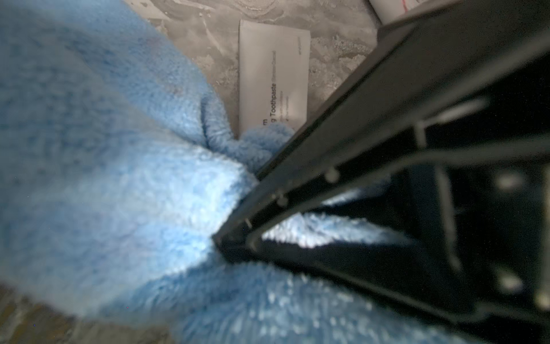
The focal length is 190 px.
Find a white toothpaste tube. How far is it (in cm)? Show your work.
Pixel: (273, 47)
Endpoints: (239, 78), (308, 78)
Span in pixels = 308 - 239 = 69 px
True span ≈ 4.9 cm
Distance = focal length · true span / span in pixels = 190 · 4.9 / 69 = 13.5 cm
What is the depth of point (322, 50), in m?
0.148
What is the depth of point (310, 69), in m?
0.142
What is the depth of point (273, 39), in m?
0.138
